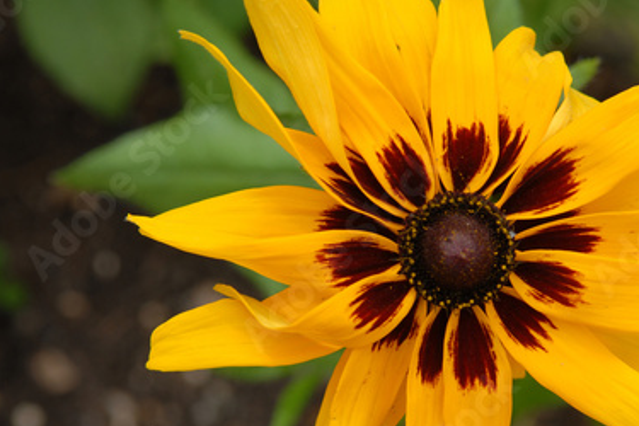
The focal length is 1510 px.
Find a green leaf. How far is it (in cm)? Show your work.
Location: (184, 161)
Edges: (55, 178), (287, 154)
Apparent size = √((287 - 55)² + (178 - 154)²) = 233 px
True size ≈ 4.9 cm
Depth = focal length × true size / apparent size = 1510 × 4.9 / 233 = 31.8 cm
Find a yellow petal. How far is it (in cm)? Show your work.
Location: (258, 232)
Edges: (128, 218), (394, 246)
Apparent size = √((394 - 128)² + (246 - 218)²) = 267 px
True size ≈ 4.4 cm
Depth = focal length × true size / apparent size = 1510 × 4.4 / 267 = 24.9 cm
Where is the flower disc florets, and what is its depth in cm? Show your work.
Location: (457, 251)
Edges: (411, 285), (503, 217)
Apparent size = √((503 - 411)² + (285 - 217)²) = 114 px
True size ≈ 1.9 cm
Depth = focal length × true size / apparent size = 1510 × 1.9 / 114 = 25.2 cm
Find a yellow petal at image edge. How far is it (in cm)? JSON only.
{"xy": [615, 396], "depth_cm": 24.4}
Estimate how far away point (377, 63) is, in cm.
25.4
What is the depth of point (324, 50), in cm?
24.7
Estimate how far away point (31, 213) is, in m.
0.47
